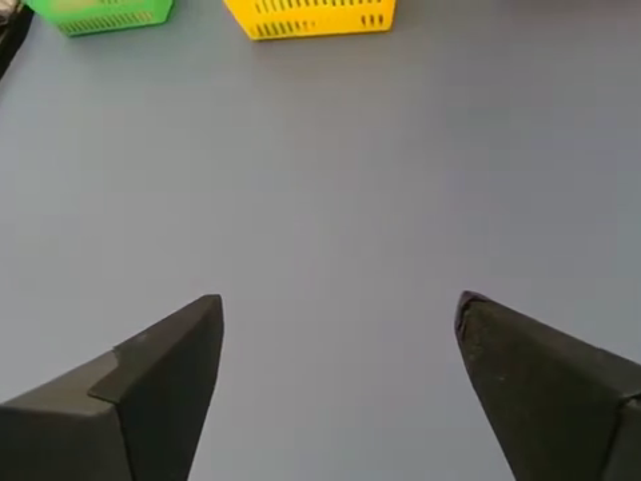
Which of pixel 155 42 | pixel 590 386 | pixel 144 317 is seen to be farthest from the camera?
pixel 155 42

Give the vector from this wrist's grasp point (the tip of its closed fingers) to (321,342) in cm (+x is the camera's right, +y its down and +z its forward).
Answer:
(-0.5, 3.9, 14.1)

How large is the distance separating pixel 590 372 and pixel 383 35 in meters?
0.348

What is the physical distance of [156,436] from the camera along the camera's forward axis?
69 millimetres

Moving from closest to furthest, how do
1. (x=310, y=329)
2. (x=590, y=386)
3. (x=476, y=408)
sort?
(x=590, y=386), (x=476, y=408), (x=310, y=329)

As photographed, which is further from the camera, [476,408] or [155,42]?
[155,42]

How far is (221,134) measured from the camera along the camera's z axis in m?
0.345

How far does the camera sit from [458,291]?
250mm

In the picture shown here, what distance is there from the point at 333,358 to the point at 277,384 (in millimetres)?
35

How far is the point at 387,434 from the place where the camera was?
221mm

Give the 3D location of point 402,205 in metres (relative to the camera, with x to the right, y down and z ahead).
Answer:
(0.053, -0.023, 0.283)

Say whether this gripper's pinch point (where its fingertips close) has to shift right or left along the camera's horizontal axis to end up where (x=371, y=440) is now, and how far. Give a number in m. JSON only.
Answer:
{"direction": "right", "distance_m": 0.021}

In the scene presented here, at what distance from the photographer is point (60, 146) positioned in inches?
14.91

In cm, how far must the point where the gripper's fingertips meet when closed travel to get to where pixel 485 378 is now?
3.6

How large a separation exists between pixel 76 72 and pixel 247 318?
1.102 ft

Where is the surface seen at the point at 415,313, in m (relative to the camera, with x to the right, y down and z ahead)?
(0.054, 0.042, 0.249)

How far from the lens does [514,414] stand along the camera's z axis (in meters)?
0.084

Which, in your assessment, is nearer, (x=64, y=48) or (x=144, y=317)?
(x=144, y=317)

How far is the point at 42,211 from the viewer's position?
34.5cm

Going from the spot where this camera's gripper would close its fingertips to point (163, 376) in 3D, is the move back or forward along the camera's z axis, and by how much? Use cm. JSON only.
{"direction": "back", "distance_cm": 4.0}

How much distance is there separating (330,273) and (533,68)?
0.208 metres

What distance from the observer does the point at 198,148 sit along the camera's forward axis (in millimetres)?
342

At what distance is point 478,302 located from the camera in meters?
0.099

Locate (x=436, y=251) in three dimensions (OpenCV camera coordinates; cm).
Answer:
(6.9, 0.7, 26.4)

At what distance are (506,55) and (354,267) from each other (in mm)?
200

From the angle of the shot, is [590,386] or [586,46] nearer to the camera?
[590,386]

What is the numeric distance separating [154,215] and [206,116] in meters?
0.097
